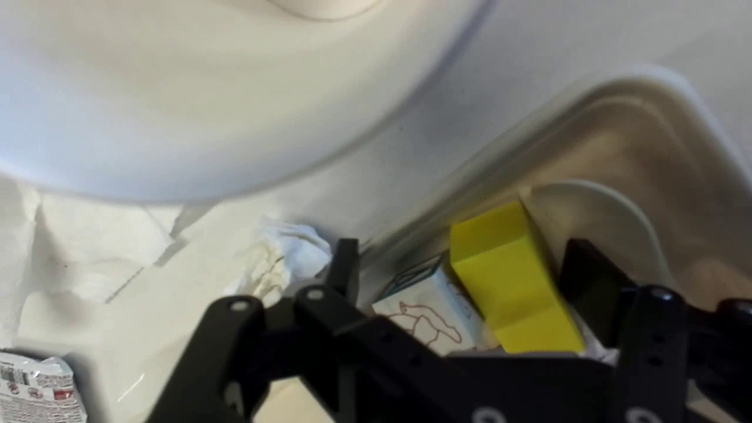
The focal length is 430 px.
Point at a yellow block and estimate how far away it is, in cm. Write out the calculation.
Location: (509, 275)
Edge pixels: (475, 306), (550, 273)
Apparent span = sqrt((550 - 475)^2 + (306 - 273)^2) = 82 px
Actual span ≈ 2.8 cm
Distance = focal length * actual span / apparent span = 430 * 2.8 / 82 = 14.7 cm
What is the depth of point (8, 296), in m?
0.19
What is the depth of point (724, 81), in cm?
14.2
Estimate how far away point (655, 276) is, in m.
0.17
